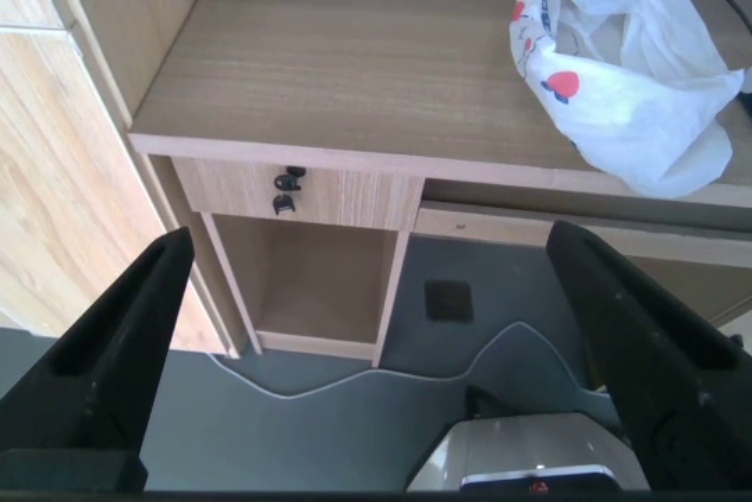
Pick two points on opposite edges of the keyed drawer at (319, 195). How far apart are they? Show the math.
True size ≈ 28.4 cm
Opposite edges: (182, 183), (418, 204)
Apparent size = √((418 - 182)² + (204 - 183)²) = 237 px
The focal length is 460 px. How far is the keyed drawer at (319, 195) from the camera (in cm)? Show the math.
Depth = focal length · true size / apparent size = 460 · 28.4 / 237 = 55.1 cm
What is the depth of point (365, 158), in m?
0.468
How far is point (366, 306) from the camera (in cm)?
98.6
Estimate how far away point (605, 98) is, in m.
0.395
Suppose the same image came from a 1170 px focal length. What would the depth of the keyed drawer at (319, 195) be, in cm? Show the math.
Depth = focal length · true size / apparent size = 1170 · 28.4 / 237 = 140.2 cm
